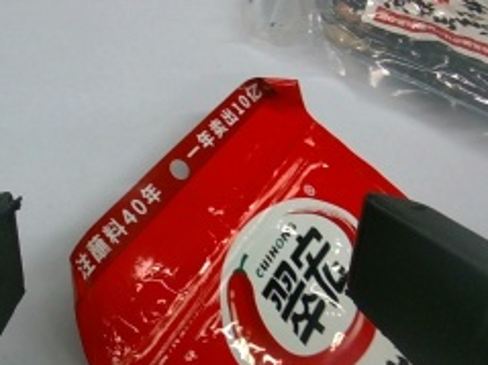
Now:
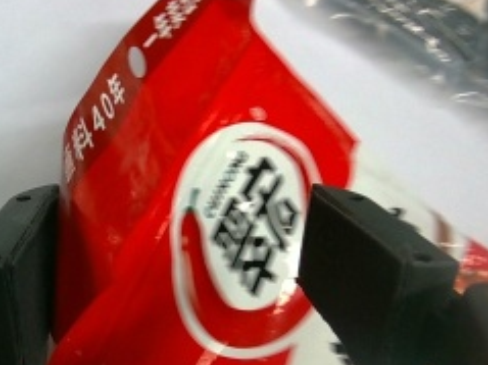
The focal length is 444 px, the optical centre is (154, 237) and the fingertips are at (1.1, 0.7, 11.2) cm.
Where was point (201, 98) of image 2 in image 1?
[248, 184]
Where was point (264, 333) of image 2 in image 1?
out of view
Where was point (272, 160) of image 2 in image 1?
[322, 229]
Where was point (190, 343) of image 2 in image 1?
out of view
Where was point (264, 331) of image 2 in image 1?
out of view
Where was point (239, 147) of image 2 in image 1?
[290, 220]
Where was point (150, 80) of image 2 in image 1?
[191, 181]
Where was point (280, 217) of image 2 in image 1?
[331, 276]
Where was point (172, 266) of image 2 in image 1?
[220, 312]
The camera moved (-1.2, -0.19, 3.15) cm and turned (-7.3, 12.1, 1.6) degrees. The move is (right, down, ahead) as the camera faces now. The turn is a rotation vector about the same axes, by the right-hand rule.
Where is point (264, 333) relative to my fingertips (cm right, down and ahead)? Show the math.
Match in image 1: out of view, so can't triangulate
Depth ≈ 13.3 cm
Right of the camera = (x - centre x) × depth / focal length = (264 - 154) × 13.3 / 444 = 3.3 cm
Down from the camera = (y - centre y) × depth / focal length = (333 - 237) × 13.3 / 444 = 2.9 cm
Offset = (right, down, depth) - fingertips = (3.3, 2.9, 13.3) - (1.1, 0.7, 11.2) = (2.2, 2.2, 2.1) cm
Between the fingers? no
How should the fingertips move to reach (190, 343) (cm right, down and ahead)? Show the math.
Match in image 1: out of view, so can't triangulate
Depth ≈ 12.1 cm
Right of the camera = (x - centre x) × depth / focal length = (190 - 154) × 12.1 / 444 = 1.0 cm
Down from the camera = (y - centre y) × depth / focal length = (343 - 237) × 12.1 / 444 = 2.9 cm
Offset = (right, down, depth) - fingertips = (1.0, 2.9, 12.1) - (1.1, 0.7, 11.2) = (-0.1, 2.2, 0.9) cm
Between the fingers? no
